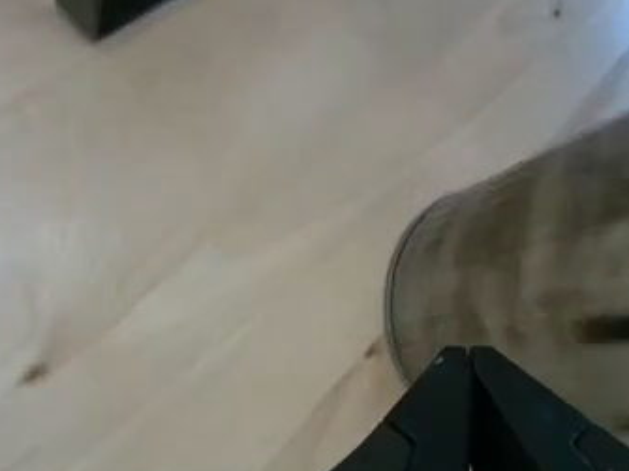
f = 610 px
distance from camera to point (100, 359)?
Approx. 13.5 cm.
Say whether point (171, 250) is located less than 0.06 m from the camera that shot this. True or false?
False.
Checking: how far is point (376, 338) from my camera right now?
Approx. 16.2 cm.
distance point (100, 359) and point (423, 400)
Approx. 8.1 cm.
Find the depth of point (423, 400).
Approx. 7.9 cm.
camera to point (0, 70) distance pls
Approx. 14.0 cm.
